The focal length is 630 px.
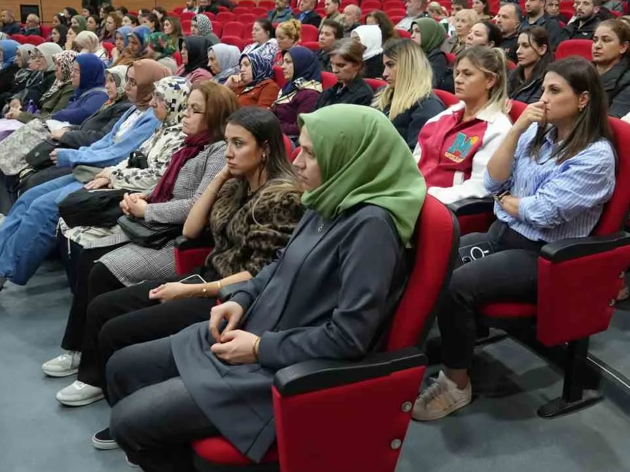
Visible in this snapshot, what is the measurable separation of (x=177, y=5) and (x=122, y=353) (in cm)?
1271

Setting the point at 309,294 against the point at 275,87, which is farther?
the point at 275,87

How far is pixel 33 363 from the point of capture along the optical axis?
234cm

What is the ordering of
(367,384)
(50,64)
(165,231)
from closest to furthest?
(367,384) < (165,231) < (50,64)

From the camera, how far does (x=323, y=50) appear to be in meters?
4.62

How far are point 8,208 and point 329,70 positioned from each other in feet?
7.47

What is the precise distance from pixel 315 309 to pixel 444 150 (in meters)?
1.23

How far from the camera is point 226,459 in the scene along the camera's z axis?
4.17ft

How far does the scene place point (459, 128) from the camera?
2.33m

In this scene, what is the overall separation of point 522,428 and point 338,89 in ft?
6.42

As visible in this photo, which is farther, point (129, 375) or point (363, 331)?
point (129, 375)

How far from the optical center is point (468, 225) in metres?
2.16

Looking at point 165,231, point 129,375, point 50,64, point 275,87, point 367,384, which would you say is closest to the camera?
point 367,384

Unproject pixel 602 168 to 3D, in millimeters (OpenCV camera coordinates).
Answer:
(800, -186, 1702)

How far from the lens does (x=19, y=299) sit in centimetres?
284

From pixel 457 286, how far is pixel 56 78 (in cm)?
348

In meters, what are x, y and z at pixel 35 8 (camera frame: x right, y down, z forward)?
(-4.99, -4.09, 11.47)

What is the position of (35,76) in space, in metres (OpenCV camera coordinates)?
(-1.99, -1.15, 4.61)

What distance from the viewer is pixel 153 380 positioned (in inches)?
60.6

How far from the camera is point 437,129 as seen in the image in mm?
2419

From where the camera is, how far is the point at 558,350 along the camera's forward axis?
6.85ft

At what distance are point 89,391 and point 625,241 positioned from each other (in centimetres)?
169
